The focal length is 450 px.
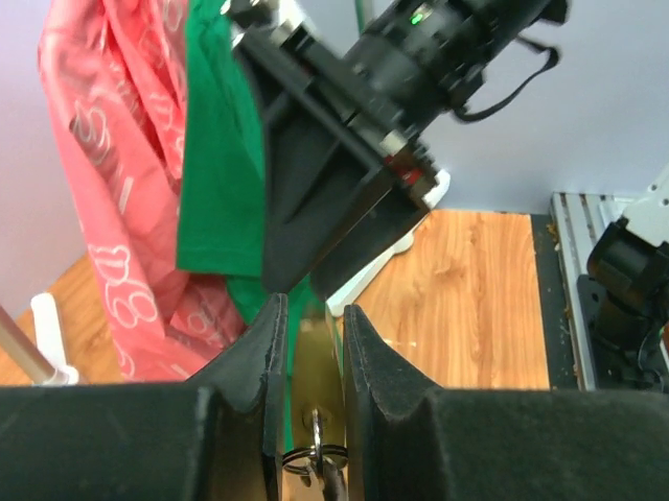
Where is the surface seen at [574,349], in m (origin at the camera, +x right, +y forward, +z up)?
(0.274, 0.516, -0.113)

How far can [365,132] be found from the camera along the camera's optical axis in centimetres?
19.6

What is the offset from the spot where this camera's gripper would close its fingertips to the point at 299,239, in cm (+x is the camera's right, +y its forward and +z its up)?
(-1.3, 5.8, 2.5)

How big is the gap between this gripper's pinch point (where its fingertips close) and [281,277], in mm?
64

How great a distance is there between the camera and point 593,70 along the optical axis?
62.8 cm

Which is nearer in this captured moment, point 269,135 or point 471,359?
point 269,135

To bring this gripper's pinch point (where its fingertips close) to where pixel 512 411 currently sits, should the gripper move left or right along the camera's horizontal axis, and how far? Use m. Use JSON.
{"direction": "right", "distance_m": 0.016}

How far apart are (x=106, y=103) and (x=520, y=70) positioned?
56.8cm

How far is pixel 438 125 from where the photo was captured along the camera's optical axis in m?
0.74

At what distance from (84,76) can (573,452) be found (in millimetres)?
339

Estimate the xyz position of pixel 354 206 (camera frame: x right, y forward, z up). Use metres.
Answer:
(0.009, 0.191, 0.019)

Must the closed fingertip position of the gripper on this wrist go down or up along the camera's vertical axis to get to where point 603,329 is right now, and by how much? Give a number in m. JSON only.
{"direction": "down", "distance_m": 0.066}

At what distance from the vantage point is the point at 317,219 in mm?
204

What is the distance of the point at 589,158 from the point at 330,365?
2.379 ft

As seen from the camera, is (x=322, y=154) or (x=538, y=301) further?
(x=538, y=301)

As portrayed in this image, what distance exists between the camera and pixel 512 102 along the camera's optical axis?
68.3cm

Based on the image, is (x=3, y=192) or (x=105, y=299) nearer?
(x=105, y=299)

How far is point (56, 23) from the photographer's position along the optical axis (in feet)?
0.91

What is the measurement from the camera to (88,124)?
0.955ft

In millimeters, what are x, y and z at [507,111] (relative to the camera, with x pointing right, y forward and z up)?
(264, 694, 213)

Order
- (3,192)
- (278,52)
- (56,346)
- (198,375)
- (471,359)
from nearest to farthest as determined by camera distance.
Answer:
(198,375) < (278,52) < (471,359) < (56,346) < (3,192)

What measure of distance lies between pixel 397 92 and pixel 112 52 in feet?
0.76

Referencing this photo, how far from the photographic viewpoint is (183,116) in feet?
1.23

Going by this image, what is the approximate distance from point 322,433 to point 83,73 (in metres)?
0.28

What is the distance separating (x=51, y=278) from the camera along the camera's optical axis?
2.244 ft

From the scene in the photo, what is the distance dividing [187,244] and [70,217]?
49.6 centimetres

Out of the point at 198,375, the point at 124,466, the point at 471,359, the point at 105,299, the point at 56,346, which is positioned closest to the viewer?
the point at 124,466
